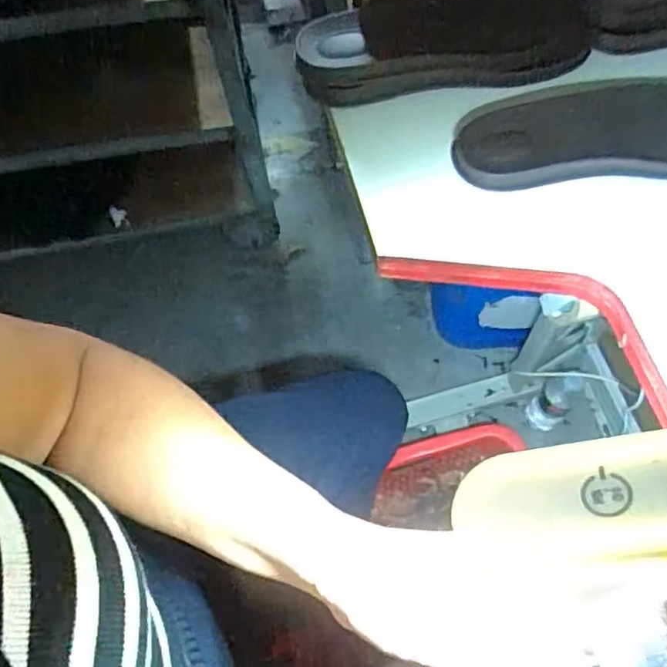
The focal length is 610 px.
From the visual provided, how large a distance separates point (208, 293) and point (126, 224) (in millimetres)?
216

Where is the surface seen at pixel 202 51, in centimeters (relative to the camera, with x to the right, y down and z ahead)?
(-19.0, -41.2, 90.0)

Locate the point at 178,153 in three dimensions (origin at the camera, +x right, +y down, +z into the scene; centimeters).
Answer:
(-25.8, -30.3, 104.1)

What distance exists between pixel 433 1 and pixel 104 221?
803mm

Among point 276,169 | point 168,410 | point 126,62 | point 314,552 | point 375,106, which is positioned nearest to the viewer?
point 314,552

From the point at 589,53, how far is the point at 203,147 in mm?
657

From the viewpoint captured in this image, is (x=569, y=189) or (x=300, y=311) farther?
(x=300, y=311)

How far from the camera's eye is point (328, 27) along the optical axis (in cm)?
56.3

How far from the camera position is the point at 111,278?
1265mm

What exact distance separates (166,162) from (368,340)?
51.5 cm

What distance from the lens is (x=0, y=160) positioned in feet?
3.29

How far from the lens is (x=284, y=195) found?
4.530 feet

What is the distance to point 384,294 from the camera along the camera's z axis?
128.2 centimetres

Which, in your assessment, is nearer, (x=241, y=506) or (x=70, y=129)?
(x=241, y=506)

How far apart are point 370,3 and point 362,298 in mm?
760

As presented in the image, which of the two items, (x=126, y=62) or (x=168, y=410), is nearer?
(x=168, y=410)

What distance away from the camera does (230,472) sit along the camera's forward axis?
34.7 cm

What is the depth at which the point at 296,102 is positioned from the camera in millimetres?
1537

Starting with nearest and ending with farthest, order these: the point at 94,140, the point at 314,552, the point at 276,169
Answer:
the point at 314,552 < the point at 94,140 < the point at 276,169

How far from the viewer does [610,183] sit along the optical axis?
1.875 ft

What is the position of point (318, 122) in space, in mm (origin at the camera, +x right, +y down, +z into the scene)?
(-34, -511, 1479)

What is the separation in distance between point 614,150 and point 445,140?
148 millimetres

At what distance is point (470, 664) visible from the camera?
259 mm
